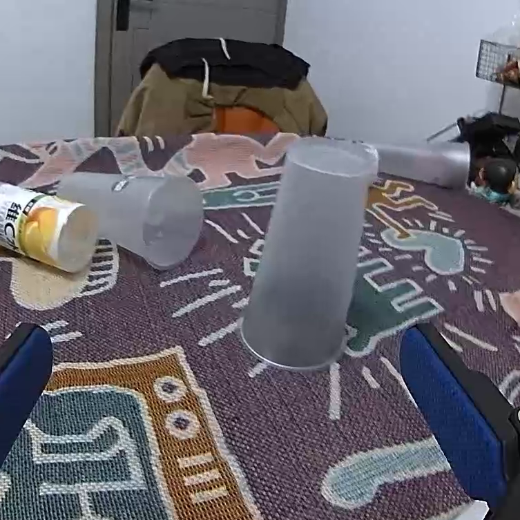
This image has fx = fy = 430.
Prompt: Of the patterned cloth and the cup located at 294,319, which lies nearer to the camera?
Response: patterned cloth

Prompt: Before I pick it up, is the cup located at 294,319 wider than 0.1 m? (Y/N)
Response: N

